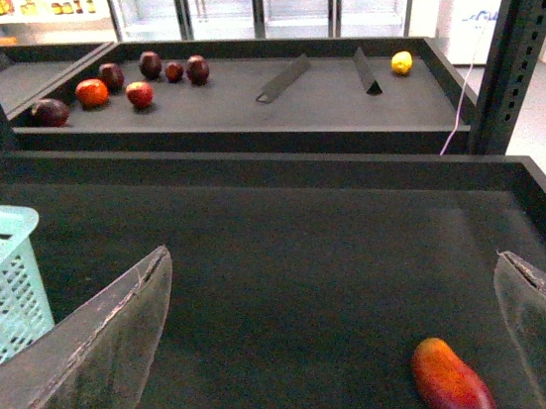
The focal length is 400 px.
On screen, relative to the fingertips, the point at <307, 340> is lower.
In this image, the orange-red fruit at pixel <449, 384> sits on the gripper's right.
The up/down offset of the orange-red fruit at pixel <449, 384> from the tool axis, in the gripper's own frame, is 34 cm down.
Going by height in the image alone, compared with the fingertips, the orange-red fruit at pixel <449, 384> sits lower.
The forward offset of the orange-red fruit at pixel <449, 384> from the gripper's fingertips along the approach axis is 18 cm.
